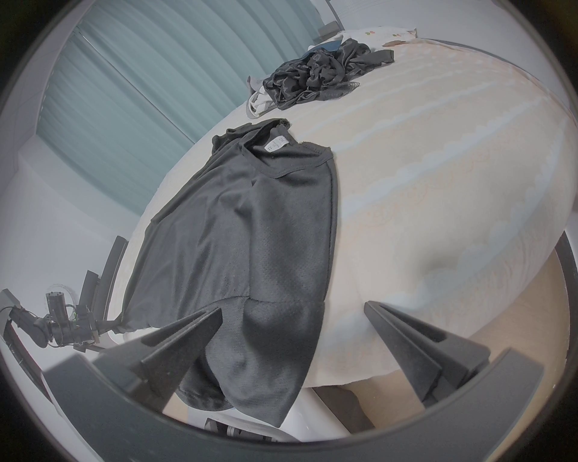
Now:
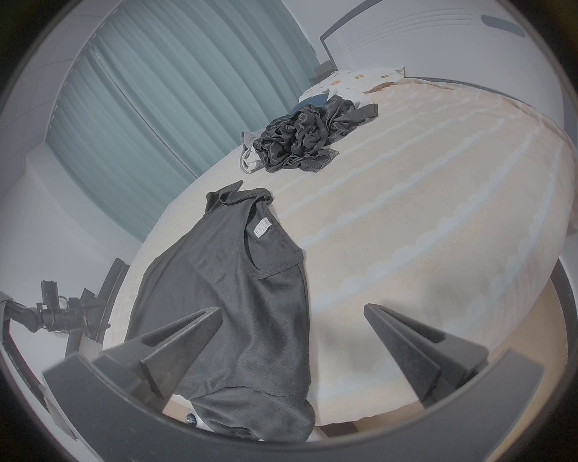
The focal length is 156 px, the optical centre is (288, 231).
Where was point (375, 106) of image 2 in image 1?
[391, 52]
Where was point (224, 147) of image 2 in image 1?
[223, 110]
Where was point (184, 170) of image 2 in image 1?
[182, 137]
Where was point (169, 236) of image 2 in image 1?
[170, 195]
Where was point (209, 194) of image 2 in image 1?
[214, 138]
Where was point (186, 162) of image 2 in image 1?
[183, 129]
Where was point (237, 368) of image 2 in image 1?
[264, 298]
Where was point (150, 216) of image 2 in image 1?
[149, 189]
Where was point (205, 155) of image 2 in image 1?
[203, 120]
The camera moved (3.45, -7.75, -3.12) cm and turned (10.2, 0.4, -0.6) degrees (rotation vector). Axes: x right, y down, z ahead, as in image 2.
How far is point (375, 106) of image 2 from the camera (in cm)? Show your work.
Match in image 1: (391, 52)
Lens distortion: too large to triangulate
Depth by eye ~ 30.7 cm
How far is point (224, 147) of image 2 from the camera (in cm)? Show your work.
Match in image 1: (223, 110)
Lens distortion: too large to triangulate
Depth by eye ~ 142.3 cm
